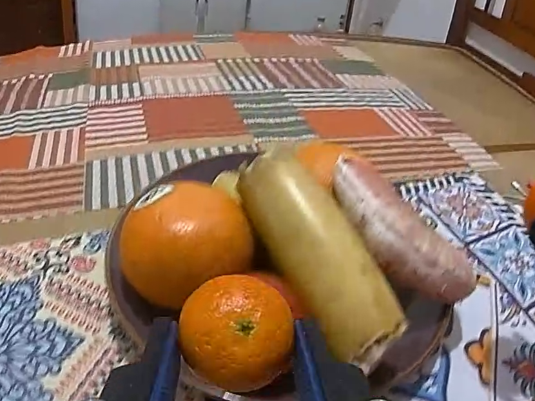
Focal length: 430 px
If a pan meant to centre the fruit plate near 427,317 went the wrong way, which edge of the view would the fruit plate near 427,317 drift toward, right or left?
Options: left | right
right
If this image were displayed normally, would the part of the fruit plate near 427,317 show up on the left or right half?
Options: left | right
right
